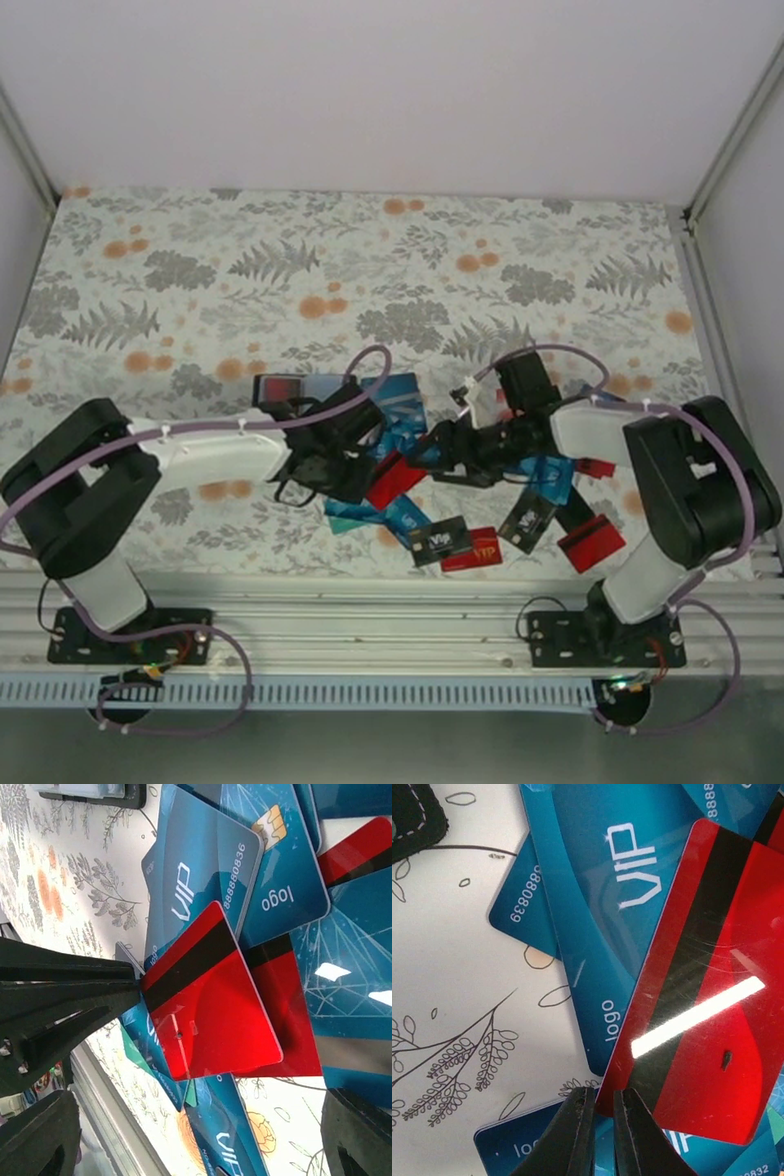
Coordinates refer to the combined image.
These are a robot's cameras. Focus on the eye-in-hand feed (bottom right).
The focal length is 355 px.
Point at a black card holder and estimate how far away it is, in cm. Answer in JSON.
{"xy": [406, 820], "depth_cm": 8.0}
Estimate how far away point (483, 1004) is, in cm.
9.3
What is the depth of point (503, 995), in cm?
9.4
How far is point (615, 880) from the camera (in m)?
0.09
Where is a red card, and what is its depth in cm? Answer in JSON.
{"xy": [742, 989], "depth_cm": 10.3}
